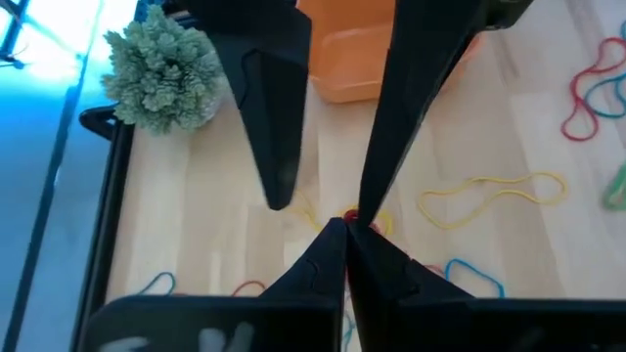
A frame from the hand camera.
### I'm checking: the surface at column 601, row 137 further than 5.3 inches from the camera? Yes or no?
Yes.

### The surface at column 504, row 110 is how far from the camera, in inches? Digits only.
14.4

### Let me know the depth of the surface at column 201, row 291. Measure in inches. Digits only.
14.9

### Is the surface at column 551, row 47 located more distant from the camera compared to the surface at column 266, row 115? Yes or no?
Yes.

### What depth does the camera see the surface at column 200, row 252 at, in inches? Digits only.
15.6

